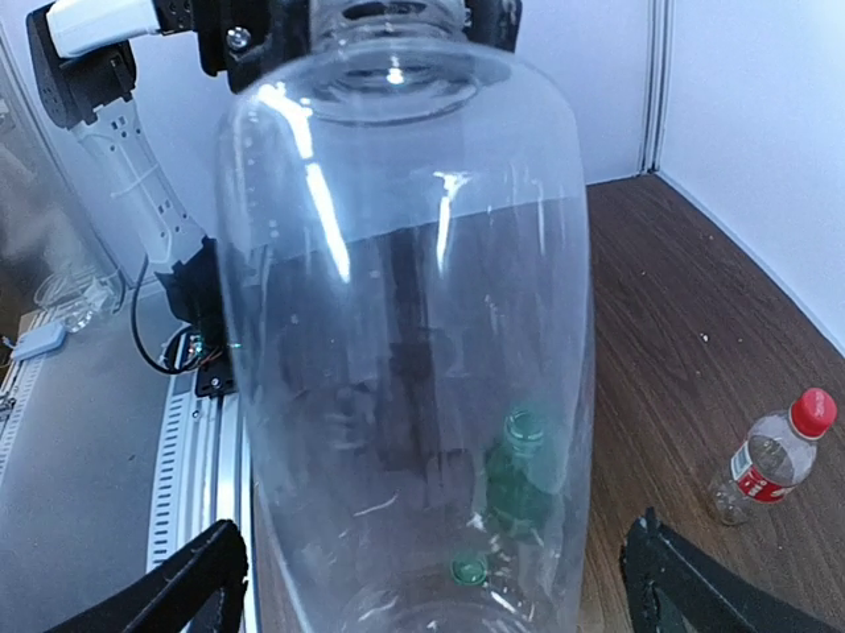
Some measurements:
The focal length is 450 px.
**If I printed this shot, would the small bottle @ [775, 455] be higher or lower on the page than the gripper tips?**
Higher

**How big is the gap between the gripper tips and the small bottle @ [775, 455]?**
Approx. 287 millimeters

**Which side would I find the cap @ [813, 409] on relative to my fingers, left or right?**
Right

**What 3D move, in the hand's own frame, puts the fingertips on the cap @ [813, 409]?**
Right by 246 millimeters / down by 54 millimeters / forward by 106 millimeters

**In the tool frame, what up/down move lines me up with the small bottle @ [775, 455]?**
Down by 100 millimeters

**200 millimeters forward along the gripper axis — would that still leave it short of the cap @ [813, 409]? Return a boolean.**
False

